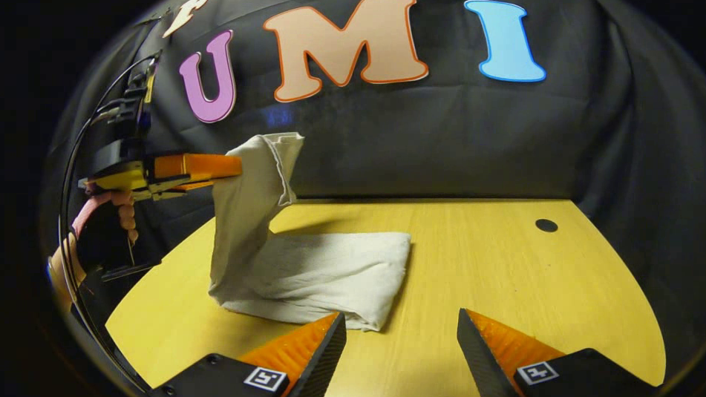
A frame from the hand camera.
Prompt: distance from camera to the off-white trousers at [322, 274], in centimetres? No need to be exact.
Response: 37

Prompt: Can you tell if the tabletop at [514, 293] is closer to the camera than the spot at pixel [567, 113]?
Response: Yes.

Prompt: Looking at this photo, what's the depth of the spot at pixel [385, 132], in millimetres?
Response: 542

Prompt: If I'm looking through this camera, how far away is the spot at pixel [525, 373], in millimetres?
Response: 47

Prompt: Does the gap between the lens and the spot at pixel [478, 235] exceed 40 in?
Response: No.

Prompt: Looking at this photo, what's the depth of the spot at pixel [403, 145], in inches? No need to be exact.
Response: 22

